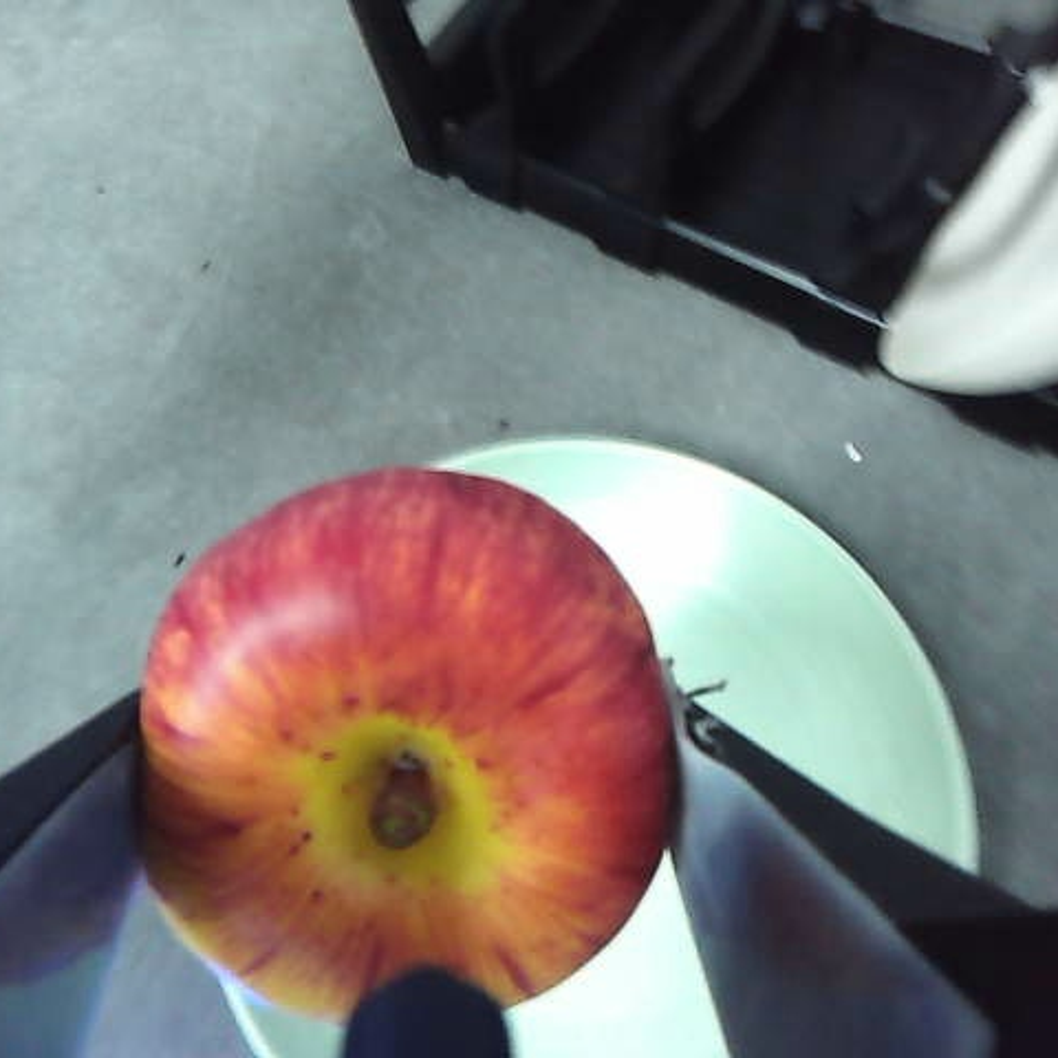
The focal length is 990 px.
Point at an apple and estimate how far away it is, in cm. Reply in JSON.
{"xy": [406, 770], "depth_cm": 11.3}
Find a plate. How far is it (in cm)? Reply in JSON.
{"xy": [759, 605], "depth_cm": 28.1}
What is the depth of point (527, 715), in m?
0.107
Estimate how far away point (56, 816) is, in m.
0.095
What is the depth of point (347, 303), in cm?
37.0
